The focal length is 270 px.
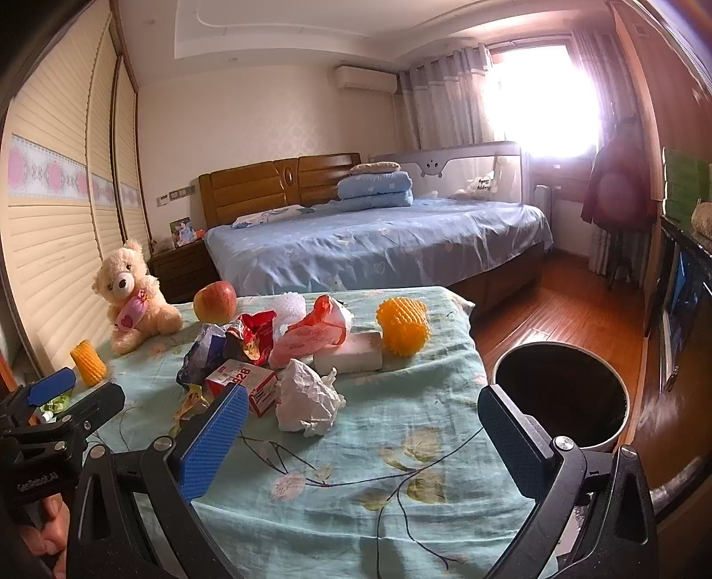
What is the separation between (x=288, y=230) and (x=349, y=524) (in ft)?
4.62

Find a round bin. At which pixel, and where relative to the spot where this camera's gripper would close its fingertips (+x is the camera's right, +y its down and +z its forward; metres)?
[561,397], offset (0.315, 0.108, 0.204)

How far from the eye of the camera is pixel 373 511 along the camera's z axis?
16.0 centimetres

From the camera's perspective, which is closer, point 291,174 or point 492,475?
point 492,475

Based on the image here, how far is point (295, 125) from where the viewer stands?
2.37 meters

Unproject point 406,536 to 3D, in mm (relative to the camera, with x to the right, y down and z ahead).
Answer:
(30, 156, 136)

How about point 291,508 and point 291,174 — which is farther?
point 291,174

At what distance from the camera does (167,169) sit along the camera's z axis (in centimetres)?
181.6

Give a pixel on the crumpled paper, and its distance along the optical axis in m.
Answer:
(307, 399), 0.228 m

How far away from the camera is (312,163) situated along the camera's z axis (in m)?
2.55

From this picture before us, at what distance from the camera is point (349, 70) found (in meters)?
2.27

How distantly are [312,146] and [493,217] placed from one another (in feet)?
7.26

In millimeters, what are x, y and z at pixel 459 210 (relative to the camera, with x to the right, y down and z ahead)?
(563, -545, 1441)

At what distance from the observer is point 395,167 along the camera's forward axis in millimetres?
1771

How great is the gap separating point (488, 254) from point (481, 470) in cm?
106.4

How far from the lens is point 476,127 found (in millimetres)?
2165

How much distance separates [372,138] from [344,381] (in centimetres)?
334.2

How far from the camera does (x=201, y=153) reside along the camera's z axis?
1.96 metres
